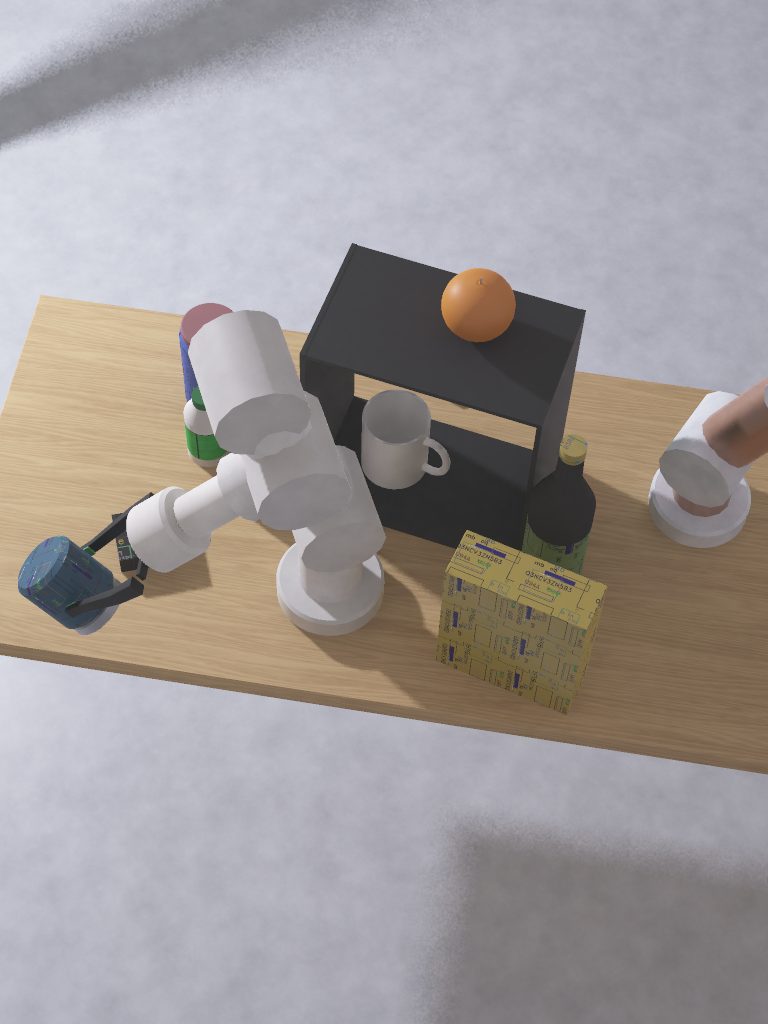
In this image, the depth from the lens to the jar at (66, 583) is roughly 2.10 metres.
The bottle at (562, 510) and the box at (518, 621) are 0.14 metres apart.
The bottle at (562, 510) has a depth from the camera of 2.16 metres.
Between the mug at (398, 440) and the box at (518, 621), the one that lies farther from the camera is the mug.
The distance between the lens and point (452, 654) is 2.26 metres.
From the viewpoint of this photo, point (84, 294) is 3.44 metres away.
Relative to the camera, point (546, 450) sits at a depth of 2.24 metres.
